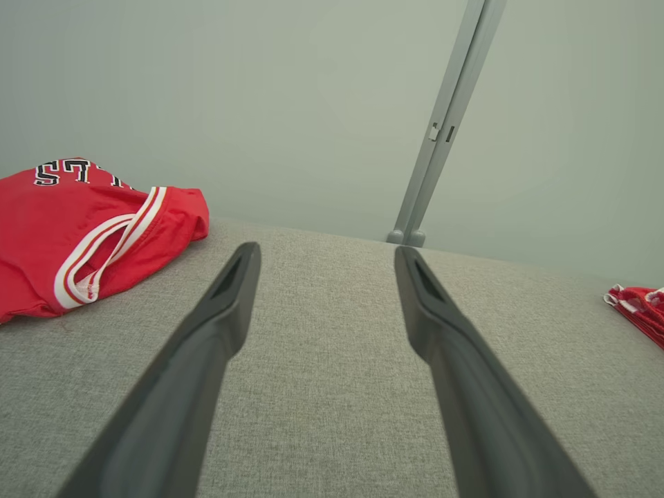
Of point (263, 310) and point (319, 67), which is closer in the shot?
point (263, 310)

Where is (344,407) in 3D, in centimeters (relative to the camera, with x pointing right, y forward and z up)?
(0.8, 23.4, -10.8)

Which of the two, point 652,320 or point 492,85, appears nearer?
point 652,320

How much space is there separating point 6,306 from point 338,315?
0.25m

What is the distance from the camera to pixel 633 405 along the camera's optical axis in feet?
0.96

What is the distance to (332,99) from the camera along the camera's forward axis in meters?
0.61

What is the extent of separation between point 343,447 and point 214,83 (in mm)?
563

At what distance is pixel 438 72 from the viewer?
625 millimetres

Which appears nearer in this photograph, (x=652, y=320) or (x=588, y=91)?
(x=652, y=320)

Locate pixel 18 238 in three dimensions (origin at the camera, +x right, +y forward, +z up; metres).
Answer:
(-0.243, 0.244, 0.008)

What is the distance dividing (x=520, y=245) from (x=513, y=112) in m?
0.33

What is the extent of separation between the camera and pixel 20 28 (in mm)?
463

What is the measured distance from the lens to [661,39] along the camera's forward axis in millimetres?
620

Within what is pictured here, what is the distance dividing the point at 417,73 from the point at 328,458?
2.074 feet

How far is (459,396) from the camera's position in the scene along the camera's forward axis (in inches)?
2.71

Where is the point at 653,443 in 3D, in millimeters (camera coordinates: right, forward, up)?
(252, 264, -153)

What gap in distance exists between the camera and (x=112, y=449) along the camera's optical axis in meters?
0.05

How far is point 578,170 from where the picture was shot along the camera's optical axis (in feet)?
2.49

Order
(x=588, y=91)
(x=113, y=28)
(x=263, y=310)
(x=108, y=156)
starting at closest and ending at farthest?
(x=263, y=310) < (x=113, y=28) < (x=108, y=156) < (x=588, y=91)

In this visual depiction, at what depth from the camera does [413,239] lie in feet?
2.65

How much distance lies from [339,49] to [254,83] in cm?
15.6

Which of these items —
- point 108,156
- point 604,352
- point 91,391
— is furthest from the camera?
point 108,156

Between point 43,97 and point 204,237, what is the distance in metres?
0.46
